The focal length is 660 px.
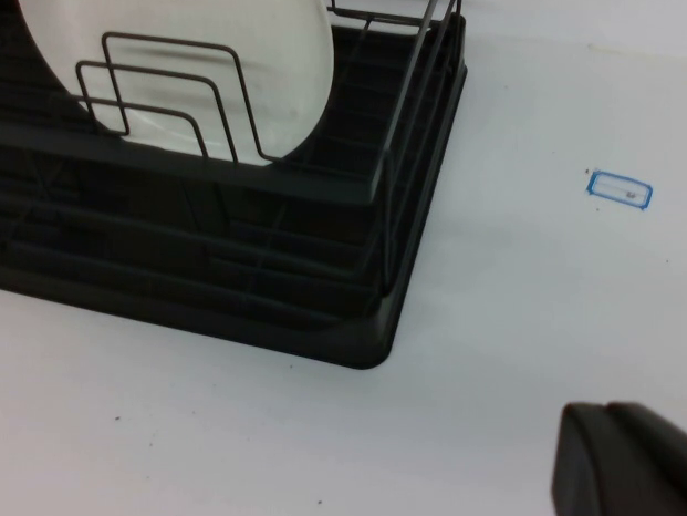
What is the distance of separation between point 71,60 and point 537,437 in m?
0.32

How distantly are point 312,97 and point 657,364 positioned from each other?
0.23 meters

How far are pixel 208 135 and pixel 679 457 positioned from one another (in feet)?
1.14

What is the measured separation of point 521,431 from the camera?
32.5 centimetres

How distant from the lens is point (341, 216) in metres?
0.40

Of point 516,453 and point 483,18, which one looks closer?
point 516,453

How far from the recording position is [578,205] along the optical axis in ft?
1.37

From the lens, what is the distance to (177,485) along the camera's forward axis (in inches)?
12.24

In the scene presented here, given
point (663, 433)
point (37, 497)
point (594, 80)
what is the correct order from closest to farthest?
1. point (663, 433)
2. point (37, 497)
3. point (594, 80)

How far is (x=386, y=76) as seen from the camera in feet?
1.56

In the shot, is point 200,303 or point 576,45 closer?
point 200,303

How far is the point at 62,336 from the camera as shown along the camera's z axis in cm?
36.1

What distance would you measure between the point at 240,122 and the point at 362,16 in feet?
0.55

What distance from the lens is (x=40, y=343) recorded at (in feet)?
1.18

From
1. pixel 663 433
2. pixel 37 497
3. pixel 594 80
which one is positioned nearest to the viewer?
pixel 663 433

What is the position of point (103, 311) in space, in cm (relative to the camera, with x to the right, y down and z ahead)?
(-13.4, 3.0, 37.1)

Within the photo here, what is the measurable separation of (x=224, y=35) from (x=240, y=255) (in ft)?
0.39

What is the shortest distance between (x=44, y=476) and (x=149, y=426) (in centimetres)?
5.2

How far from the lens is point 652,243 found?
398mm

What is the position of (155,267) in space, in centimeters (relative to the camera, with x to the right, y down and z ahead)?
(-10.6, 0.5, 37.4)

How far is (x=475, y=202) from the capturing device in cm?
41.8

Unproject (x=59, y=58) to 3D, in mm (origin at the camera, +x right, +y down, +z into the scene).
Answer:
(-160, -112, 378)

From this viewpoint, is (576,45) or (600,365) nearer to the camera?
(600,365)
